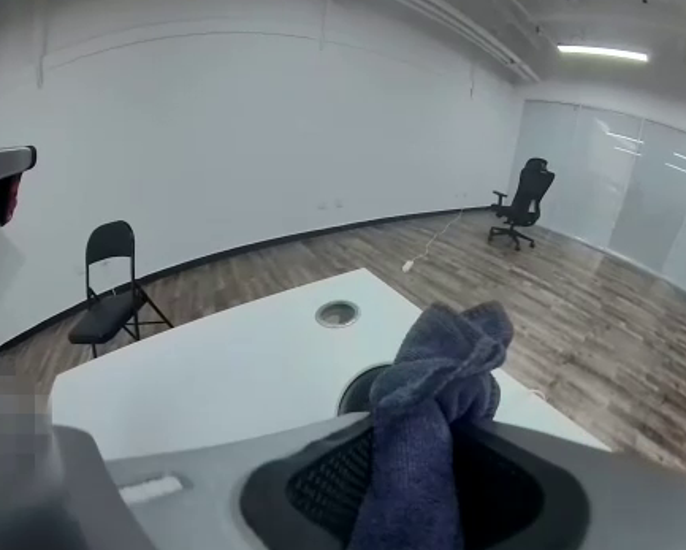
**Need to know the nearer one: the spot at pixel (387, 192) or the spot at pixel (208, 265).**
spot at pixel (208, 265)

**Say which is nearer to the lens: the spot at pixel (569, 152) or the spot at pixel (317, 313).**
spot at pixel (317, 313)

**Please tell me the depth of the spot at pixel (430, 140) as seen from the camera. (Unit: meters) Round it. Just the number.**
2.8

**Estimate the camera's range to the spot at pixel (319, 216). (Unit: meters) Round it. Just the number.**
2.8

**What distance separates the spot at pixel (308, 114) from the camera, in meters? Round it. Just the number.**
2.2

**How much distance lies between the spot at pixel (317, 313) and the spot at pixel (387, 192), point to point, in meters? Round it. Just the number.**
2.9

**How far are the spot at pixel (569, 152) and the spot at pixel (430, 140) from each other, in meters? Round it. Just the number.**
2.3

